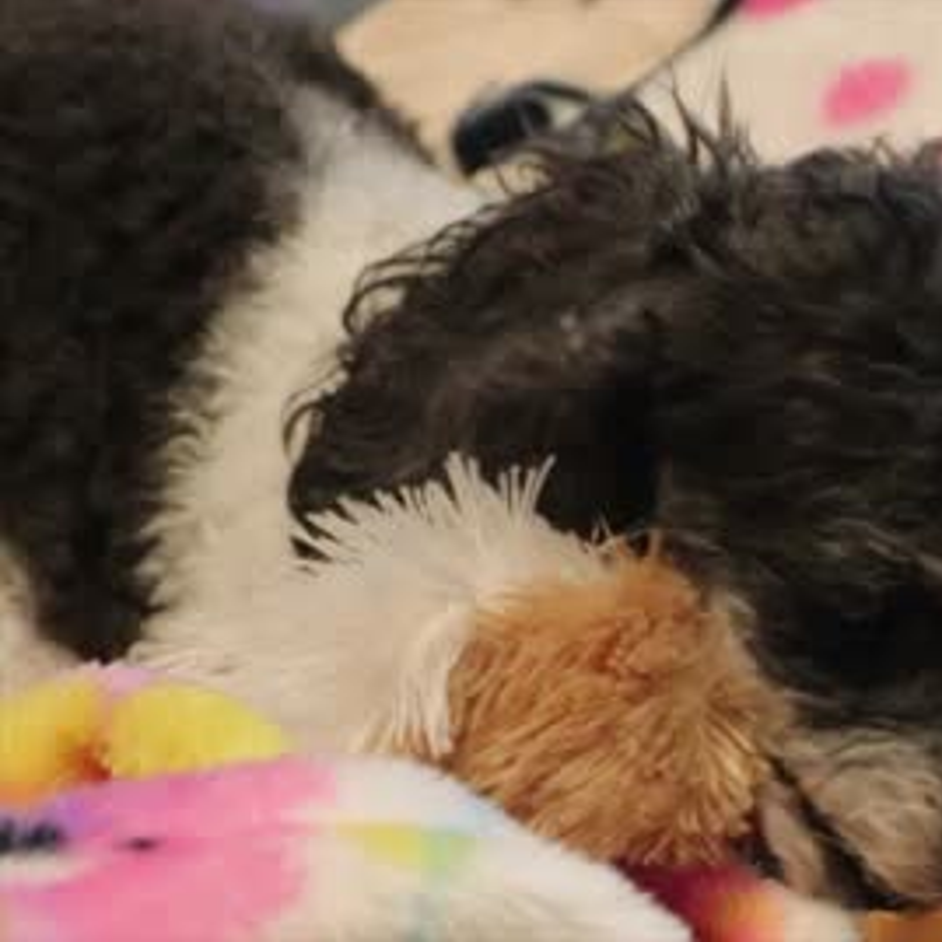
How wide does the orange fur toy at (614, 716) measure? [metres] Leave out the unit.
0.050
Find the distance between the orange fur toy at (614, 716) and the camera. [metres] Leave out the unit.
0.539
